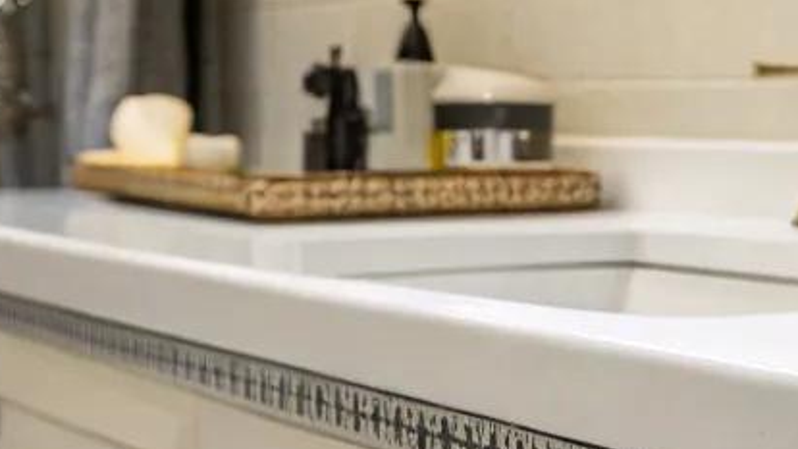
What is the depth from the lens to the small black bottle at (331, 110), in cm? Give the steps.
Opposite edges: (334, 47), (336, 175)
True span across the view ≈ 10.6 cm
Apparent span = √((336 − 334)² + (175 − 47)²) = 128 px
Focal length ≈ 2250 px
Depth = focal length × true span / apparent span = 2250 × 10.6 / 128 = 186.3 cm
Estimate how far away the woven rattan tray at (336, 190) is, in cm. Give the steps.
Opposite edges: (74, 187), (602, 197)
True span across the view ≈ 38.1 cm
Apparent span = √((602 − 74)² + (197 − 187)²) = 528 px
Depth = focal length × true span / apparent span = 2250 × 38.1 / 528 = 162.4 cm
